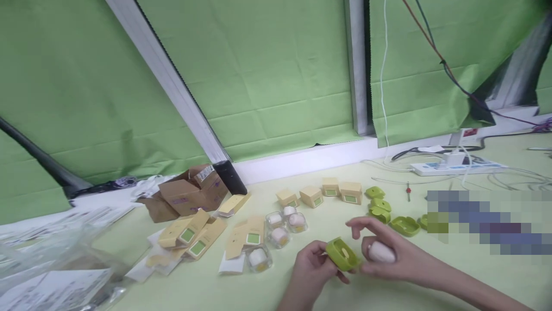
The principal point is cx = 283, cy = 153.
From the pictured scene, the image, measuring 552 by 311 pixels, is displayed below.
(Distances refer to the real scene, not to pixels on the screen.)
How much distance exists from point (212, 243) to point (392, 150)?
34.08 inches

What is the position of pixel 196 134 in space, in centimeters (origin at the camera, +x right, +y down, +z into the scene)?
(-39.4, -11.5, 62.7)

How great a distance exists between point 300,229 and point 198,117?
67.1cm

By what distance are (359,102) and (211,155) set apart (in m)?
0.778

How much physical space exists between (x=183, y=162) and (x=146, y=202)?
1.037 feet

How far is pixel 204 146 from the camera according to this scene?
657 mm

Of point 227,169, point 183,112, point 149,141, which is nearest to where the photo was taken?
point 227,169

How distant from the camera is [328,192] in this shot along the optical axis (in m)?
0.479

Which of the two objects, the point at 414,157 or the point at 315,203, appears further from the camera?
the point at 414,157

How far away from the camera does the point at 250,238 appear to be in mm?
350

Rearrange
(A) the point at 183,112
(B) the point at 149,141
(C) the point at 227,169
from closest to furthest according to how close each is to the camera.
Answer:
(C) the point at 227,169, (A) the point at 183,112, (B) the point at 149,141

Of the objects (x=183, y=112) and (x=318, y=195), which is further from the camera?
(x=183, y=112)

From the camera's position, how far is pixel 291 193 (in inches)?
18.43

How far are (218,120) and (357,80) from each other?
2.147 ft

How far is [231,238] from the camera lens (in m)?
0.360

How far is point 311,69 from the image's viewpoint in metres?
0.568

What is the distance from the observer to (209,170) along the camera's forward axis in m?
0.579

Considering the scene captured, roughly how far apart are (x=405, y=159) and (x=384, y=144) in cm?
12.5

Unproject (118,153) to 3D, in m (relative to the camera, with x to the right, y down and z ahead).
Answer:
(-0.882, -0.001, 0.736)

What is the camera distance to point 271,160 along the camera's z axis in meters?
0.668

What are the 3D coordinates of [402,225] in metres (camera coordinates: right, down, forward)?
(0.282, 0.224, 0.327)

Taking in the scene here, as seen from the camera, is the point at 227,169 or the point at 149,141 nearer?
the point at 227,169

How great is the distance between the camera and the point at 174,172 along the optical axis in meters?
0.812
